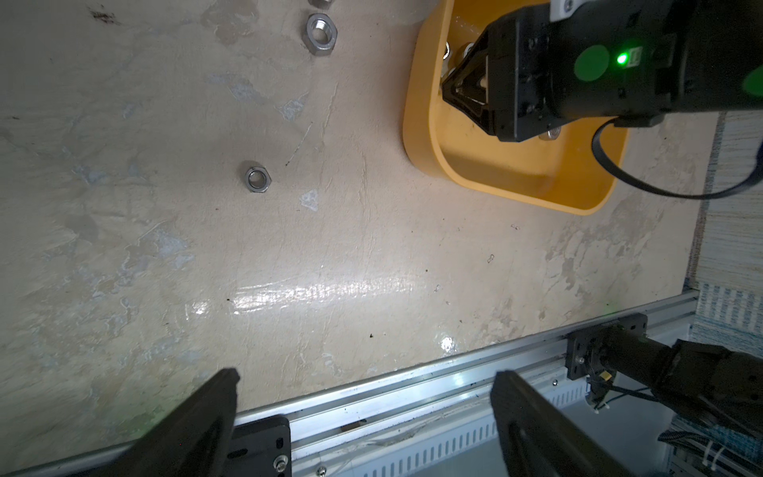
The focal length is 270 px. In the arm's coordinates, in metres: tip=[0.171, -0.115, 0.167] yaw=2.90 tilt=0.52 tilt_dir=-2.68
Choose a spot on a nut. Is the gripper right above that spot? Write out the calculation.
Nut: at (319, 35)
Going straight down, the gripper lands at: (300, 269)
Offset right in the image ≈ 0.021 m
Offset up in the image ≈ 0.178 m
Image right, in the arm's axes = (cos(yaw), sin(yaw)) = (cos(2.90), sin(2.90)) = (-0.971, 0.239)
Image up, in the arm's axes = (-sin(yaw), cos(yaw)) = (-0.239, -0.971)
Move = offset right × image right + offset up × image up = 0.021 × (-0.971, 0.239) + 0.178 × (-0.239, -0.971) = (-0.063, -0.168) m
New position = tip + move = (0.171, -0.115) + (-0.063, -0.168) = (0.108, -0.283) m
Length of the move = √((-0.063)² + (-0.168)²) = 0.179 m
Lined up (within 0.02 m)? 0.179 ≥ 0.02, so no
